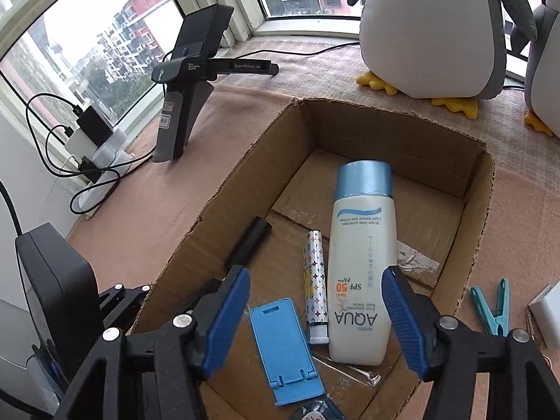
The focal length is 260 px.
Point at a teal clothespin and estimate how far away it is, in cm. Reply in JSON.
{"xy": [502, 308], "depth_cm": 14.1}
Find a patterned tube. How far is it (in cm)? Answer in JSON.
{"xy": [316, 285], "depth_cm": 17.9}
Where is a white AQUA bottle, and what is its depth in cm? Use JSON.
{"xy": [362, 277], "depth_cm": 15.9}
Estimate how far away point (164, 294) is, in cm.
16.4
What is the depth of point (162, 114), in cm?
28.4
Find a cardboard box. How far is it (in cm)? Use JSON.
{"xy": [481, 213], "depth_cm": 13.2}
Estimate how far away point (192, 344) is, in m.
0.066
